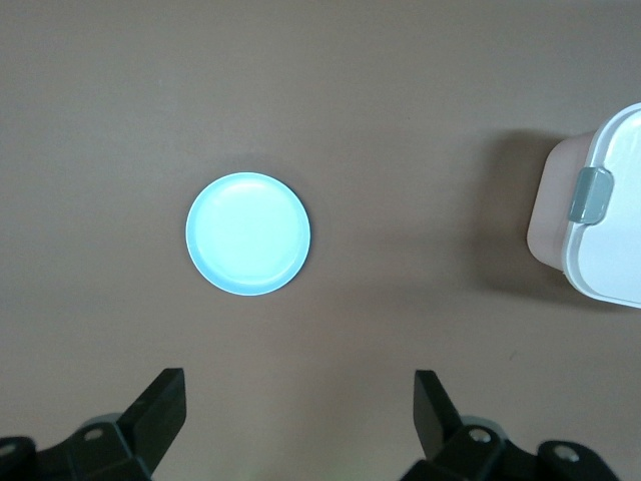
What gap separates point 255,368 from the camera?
2.068ft

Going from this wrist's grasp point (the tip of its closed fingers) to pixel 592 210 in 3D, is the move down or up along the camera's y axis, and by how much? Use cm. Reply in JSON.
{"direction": "up", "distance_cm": 10.2}

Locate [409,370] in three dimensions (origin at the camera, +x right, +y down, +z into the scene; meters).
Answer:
(0.141, 0.207, 0.639)

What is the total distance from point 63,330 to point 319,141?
501 mm

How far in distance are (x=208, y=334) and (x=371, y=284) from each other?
271 millimetres

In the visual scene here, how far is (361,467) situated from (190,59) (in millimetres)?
707

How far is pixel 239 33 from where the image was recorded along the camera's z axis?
555 millimetres

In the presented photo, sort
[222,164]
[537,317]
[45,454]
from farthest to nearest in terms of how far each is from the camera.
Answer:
[537,317]
[222,164]
[45,454]

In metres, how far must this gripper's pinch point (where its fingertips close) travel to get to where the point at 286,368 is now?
0.490

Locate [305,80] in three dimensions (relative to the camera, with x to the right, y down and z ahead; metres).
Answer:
(-0.026, -0.241, 0.568)

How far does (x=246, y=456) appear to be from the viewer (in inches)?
25.70

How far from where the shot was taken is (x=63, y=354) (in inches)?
24.27

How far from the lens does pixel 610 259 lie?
0.461 metres

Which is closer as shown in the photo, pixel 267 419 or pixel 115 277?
pixel 115 277

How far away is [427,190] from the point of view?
597 millimetres

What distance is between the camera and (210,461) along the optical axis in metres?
0.652

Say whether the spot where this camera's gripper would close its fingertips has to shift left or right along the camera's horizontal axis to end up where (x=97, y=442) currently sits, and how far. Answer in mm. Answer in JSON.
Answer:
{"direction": "left", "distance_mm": 49}

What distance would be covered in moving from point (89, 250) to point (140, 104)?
9.23 inches

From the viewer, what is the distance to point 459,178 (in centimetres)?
59.6

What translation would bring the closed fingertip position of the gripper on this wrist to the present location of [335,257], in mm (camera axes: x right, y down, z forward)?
(28, -43, 444)

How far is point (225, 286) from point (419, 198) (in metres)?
0.326

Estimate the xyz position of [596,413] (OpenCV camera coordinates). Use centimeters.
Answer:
(46.8, 28.9, 66.1)

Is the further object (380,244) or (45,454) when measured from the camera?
(380,244)

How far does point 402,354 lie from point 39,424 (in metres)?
0.606

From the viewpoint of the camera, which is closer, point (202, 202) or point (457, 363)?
point (202, 202)

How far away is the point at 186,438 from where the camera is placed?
2.116 ft

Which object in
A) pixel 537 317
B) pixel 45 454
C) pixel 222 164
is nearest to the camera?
pixel 45 454
